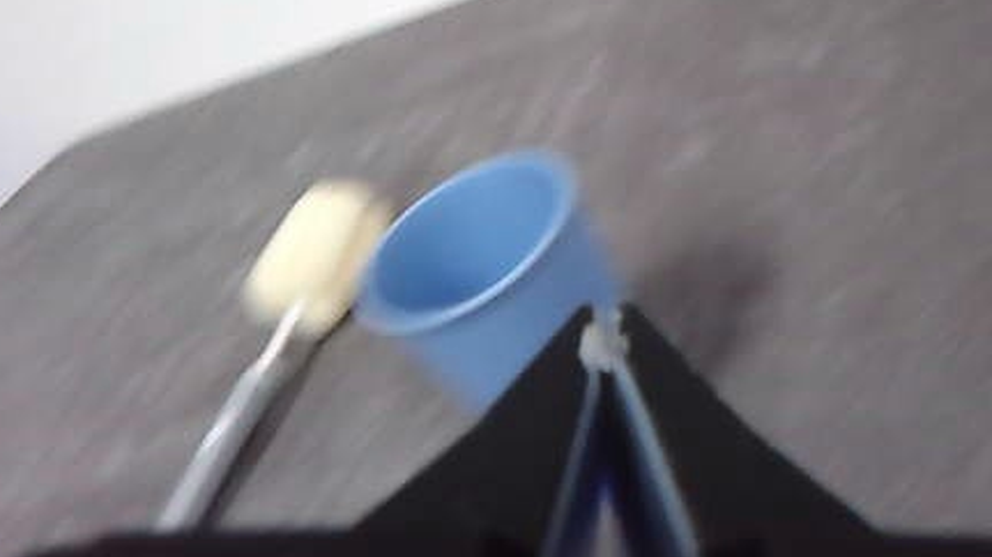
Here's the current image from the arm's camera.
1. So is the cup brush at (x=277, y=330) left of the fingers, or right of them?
Left
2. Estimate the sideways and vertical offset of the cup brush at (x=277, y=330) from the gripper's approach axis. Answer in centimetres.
Left 16.4 centimetres and down 20.9 centimetres
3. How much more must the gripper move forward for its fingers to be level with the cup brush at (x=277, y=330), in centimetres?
33.4 centimetres
